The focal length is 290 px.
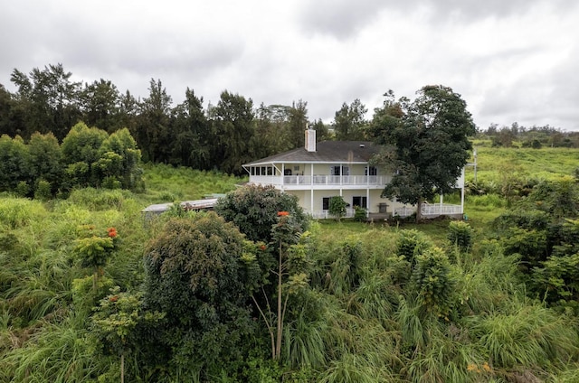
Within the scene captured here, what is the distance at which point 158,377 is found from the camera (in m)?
4.15

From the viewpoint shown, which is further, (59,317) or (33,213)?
(33,213)

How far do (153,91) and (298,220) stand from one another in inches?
1276

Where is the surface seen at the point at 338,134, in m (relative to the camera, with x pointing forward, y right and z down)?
(38.22, 6.47, -7.53)

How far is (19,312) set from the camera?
16.6 ft

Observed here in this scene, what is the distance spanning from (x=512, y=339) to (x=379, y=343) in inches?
95.1

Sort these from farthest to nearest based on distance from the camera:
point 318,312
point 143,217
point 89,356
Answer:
point 143,217 > point 318,312 > point 89,356

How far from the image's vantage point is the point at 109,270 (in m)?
5.40

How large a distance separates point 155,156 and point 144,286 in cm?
3133

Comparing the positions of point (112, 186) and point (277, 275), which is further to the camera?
point (112, 186)

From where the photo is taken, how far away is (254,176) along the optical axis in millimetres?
22734

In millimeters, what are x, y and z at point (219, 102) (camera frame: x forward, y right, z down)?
(32094, -7722, -9814)

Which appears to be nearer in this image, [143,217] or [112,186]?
[143,217]

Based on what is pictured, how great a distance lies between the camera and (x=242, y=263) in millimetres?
4316

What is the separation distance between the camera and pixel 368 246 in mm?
7637

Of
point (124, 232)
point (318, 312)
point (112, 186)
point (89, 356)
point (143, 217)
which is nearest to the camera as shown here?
point (89, 356)

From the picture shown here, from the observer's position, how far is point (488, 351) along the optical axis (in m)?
5.07

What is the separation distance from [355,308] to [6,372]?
5.60 metres

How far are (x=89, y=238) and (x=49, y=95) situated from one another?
31.3 meters

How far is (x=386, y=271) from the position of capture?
260 inches

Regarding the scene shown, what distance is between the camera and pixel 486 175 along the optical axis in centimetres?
3033

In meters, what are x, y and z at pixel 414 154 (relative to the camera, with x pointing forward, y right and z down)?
(17.81, 7.66, -2.24)

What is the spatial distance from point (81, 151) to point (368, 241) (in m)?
15.1
